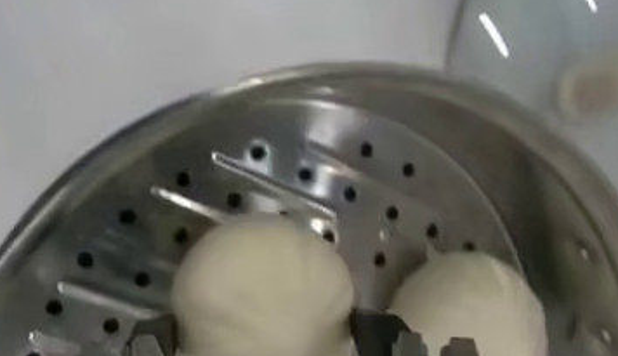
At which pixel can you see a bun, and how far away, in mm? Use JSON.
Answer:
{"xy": [264, 299], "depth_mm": 210}

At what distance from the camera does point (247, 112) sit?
0.821 ft

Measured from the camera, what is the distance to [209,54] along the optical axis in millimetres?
399

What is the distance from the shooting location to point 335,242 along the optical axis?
0.887ft

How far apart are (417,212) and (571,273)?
0.077m

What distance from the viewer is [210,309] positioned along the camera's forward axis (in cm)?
20.7

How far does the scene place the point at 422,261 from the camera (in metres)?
0.291

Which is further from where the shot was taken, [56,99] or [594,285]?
[56,99]

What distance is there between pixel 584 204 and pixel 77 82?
297mm

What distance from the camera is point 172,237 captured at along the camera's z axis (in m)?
0.239

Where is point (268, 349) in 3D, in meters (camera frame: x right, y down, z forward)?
(-0.015, 0.062, 0.205)

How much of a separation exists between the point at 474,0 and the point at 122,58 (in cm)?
28.3

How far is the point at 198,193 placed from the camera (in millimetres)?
243

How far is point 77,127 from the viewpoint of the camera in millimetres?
365

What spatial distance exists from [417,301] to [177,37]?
240 millimetres

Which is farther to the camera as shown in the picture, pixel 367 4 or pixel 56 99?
pixel 367 4

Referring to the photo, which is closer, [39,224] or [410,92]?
[39,224]

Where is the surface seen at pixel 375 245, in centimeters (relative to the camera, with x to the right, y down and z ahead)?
(3.1, 3.2, 28.0)
